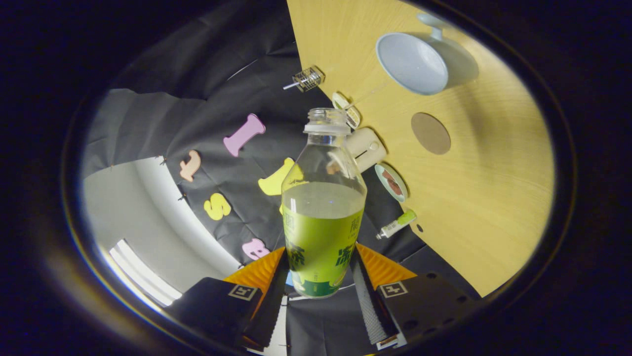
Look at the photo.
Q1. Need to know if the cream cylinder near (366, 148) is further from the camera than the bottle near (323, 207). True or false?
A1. true

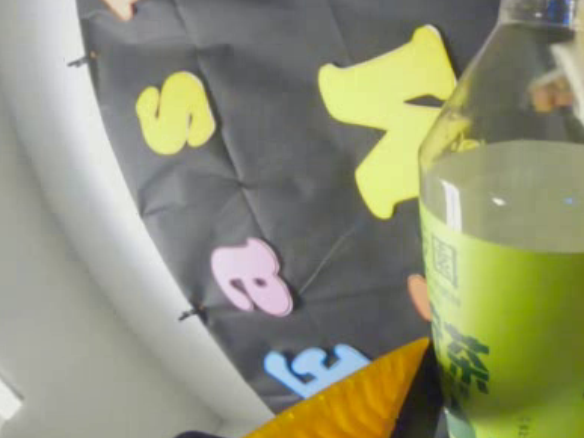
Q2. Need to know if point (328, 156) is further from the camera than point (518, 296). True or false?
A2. true

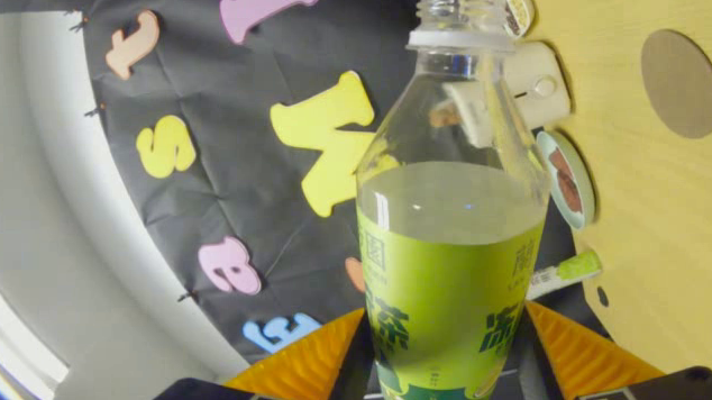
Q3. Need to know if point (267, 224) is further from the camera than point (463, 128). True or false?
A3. true

